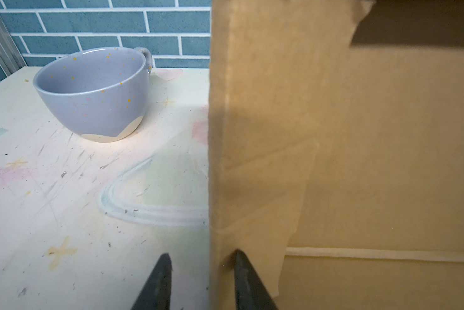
Placing a thin print of this photo face up on a lightbox and looking down, which side would the lavender cup appear on: right or left?
=> left
Would the test x < width / 2 evaluate to true for the lavender cup?
=> yes
Suppose a half-photo thumbnail must include the part of the cardboard near (360, 95). Which half, right or left, should it show?
=> right
